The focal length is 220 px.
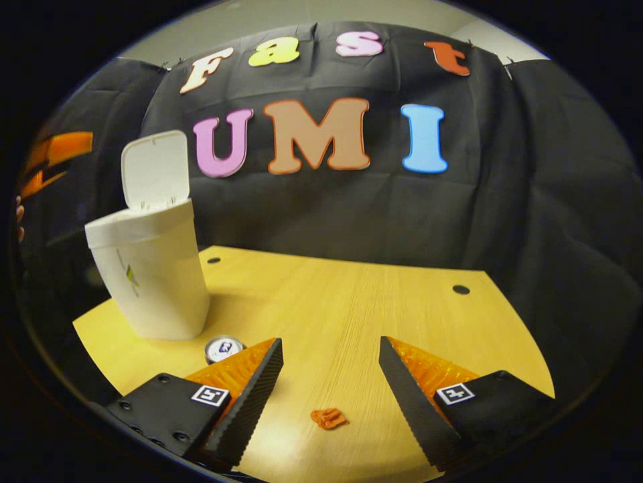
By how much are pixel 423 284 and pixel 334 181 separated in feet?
1.53

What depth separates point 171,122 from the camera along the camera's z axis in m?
0.69

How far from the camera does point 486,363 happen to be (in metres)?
0.25

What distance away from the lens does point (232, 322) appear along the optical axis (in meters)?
0.42

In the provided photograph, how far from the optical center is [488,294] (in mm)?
492

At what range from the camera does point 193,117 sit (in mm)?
695

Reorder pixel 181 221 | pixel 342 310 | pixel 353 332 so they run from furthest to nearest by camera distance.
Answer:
pixel 342 310, pixel 353 332, pixel 181 221

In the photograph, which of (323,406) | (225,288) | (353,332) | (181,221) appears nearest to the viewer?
(323,406)

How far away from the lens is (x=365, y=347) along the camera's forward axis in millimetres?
346

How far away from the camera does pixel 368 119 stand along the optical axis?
62.5cm

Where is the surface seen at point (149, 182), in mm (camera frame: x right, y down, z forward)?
(-392, -167, 371)

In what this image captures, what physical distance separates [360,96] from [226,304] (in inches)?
32.69

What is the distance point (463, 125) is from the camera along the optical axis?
0.55 m

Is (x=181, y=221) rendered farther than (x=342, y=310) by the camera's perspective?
No

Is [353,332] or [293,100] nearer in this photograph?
[353,332]

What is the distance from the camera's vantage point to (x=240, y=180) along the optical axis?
789 millimetres

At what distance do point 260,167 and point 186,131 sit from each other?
0.44m

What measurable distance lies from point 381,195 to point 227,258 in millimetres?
616

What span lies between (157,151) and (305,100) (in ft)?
1.75

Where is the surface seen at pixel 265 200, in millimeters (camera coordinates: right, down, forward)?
(-208, -176, 798)

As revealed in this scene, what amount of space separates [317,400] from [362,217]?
2.072ft

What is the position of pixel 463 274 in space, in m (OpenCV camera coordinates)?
(0.484, 0.115, 0.629)

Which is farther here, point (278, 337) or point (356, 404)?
point (278, 337)
